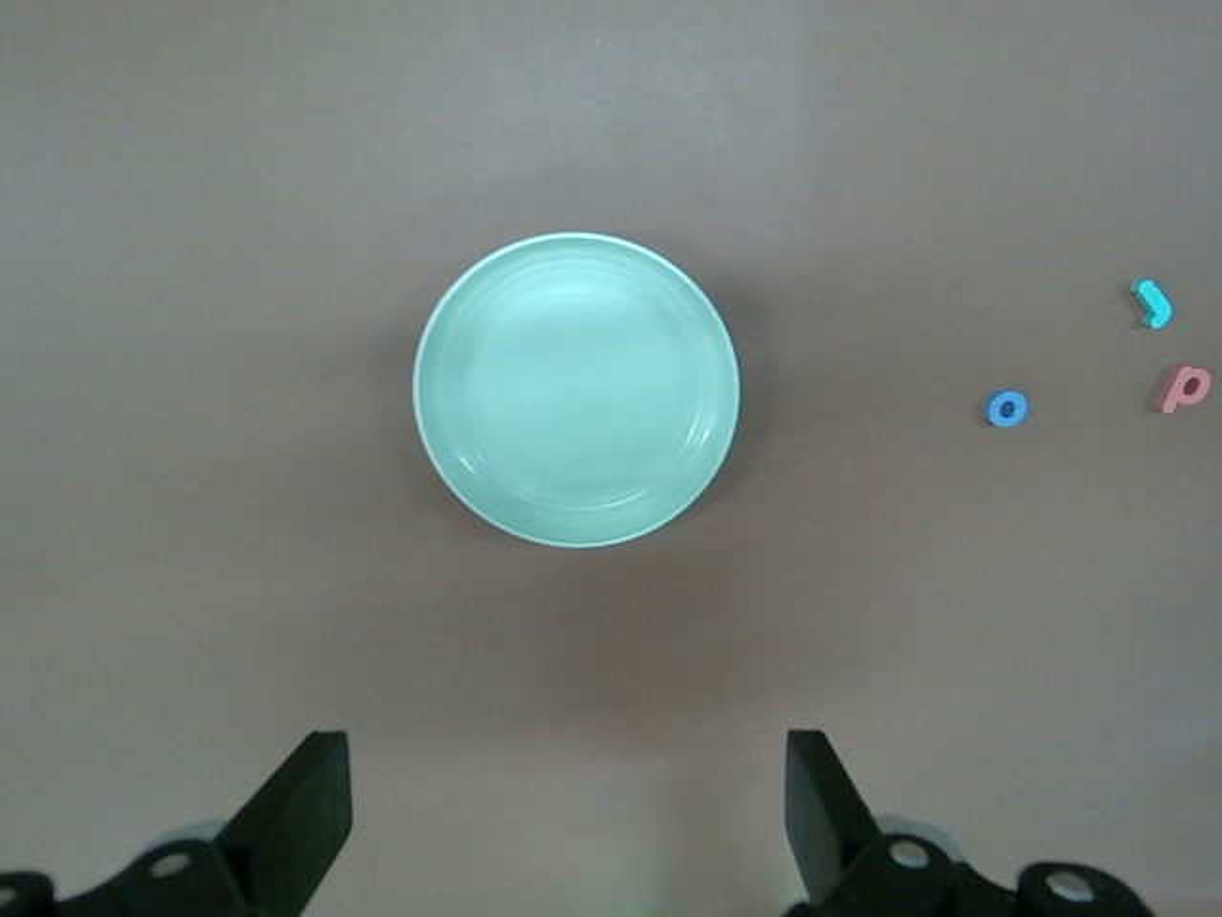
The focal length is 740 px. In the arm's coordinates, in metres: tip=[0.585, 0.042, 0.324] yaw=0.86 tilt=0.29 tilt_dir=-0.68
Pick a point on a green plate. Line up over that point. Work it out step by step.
Green plate: at (575, 390)
Where the gripper would land: (593, 372)
Offset right in the image ≈ -0.012 m
Offset up in the image ≈ -0.012 m
Image right, in the arm's axes = (cos(yaw), sin(yaw)) = (cos(0.86), sin(0.86)) = (0.652, 0.758)
Image up, in the arm's axes = (-sin(yaw), cos(yaw)) = (-0.758, 0.652)
Move = offset right * image right + offset up * image up = -0.012 * (0.652, 0.758) + (-0.012) * (-0.758, 0.652) = (0.001, -0.017) m
Target = tip + move = (0.585, 0.042) + (0.001, -0.017) = (0.586, 0.025) m
Distance to move = sqrt(0.001^2 + (-0.017)^2) = 0.017 m
Already lined up (within 0.02 m)? 0.017 < 0.02, so yes
